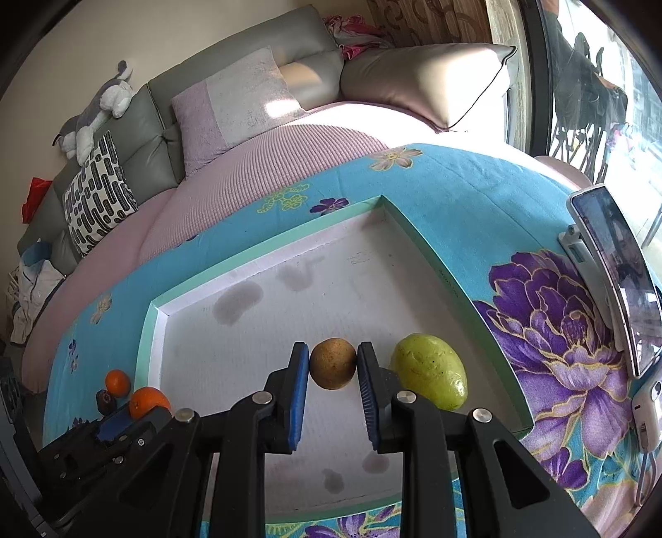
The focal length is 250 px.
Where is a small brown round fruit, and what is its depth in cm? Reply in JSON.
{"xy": [333, 363], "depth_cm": 11.6}
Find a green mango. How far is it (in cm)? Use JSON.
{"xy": [430, 371], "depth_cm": 12.1}
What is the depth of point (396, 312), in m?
0.189
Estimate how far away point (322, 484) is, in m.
0.127
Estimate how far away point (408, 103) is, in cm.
43.6
